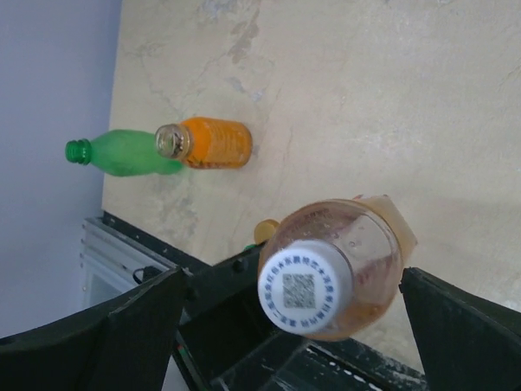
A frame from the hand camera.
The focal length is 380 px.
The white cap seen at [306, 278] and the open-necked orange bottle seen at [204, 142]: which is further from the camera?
The open-necked orange bottle lies farther out.
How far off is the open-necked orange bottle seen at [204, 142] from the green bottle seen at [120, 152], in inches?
Around 4.9 inches.
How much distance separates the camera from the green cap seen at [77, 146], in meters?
0.437 meters, roughly.
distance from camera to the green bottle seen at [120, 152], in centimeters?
About 46.8 centimeters from the camera.
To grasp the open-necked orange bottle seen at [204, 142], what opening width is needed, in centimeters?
It's about 5.8 centimeters across.
